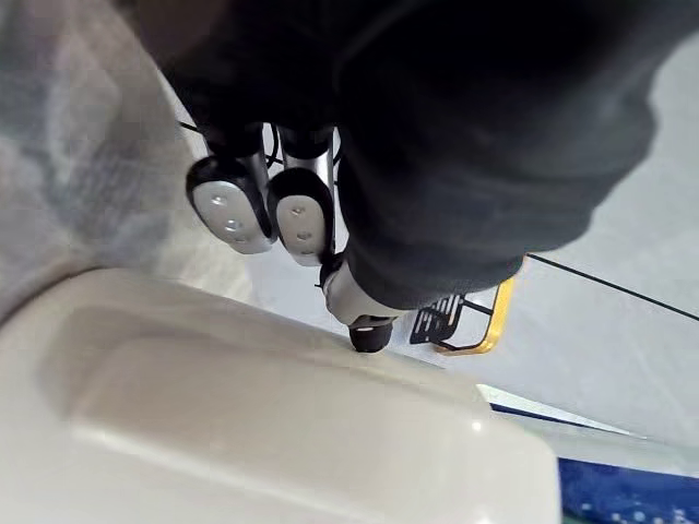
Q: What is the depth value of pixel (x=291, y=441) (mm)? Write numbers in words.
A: ninety-eight millimetres
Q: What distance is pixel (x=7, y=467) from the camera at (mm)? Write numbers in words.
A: eighty millimetres
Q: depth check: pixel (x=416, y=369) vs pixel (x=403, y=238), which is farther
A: pixel (x=416, y=369)
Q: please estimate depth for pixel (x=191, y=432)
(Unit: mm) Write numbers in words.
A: ninety-four millimetres
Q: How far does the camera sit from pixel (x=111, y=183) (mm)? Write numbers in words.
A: one hundred twenty millimetres
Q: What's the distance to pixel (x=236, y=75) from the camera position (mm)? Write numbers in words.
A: sixty-nine millimetres
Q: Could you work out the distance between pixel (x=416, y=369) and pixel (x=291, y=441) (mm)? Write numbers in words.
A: fifty-eight millimetres
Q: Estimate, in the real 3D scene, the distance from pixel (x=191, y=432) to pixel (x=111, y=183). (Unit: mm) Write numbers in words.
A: ninety-two millimetres
